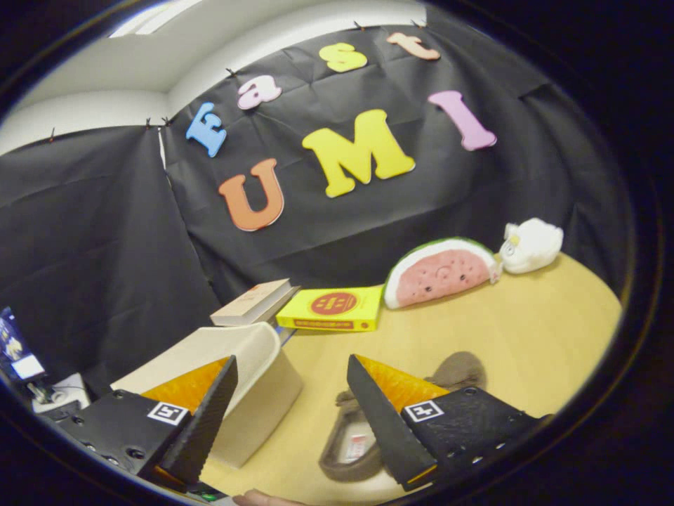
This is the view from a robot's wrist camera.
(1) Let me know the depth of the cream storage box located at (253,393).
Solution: 22.4 cm.
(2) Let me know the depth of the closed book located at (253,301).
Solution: 62.6 cm.
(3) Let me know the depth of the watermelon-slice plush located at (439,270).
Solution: 49.6 cm.
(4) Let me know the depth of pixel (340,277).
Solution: 91.9 cm.
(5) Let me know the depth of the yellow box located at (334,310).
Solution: 55.4 cm.
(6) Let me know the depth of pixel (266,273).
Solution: 100.2 cm.
